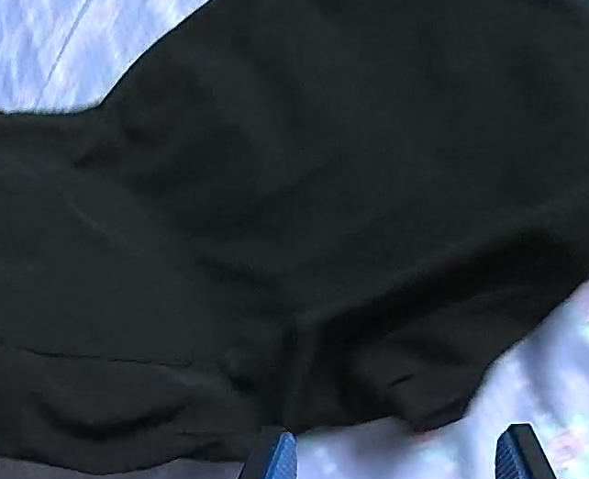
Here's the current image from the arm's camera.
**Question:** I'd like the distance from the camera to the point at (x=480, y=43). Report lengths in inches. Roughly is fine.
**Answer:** 10

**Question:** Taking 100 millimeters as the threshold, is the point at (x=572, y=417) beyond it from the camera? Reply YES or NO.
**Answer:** YES

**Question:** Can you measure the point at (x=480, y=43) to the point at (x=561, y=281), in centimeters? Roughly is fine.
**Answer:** 12

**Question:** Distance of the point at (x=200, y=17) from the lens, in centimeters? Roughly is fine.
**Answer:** 35

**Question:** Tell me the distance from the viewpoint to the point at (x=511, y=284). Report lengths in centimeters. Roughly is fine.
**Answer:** 23

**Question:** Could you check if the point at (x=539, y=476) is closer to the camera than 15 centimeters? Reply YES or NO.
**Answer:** YES

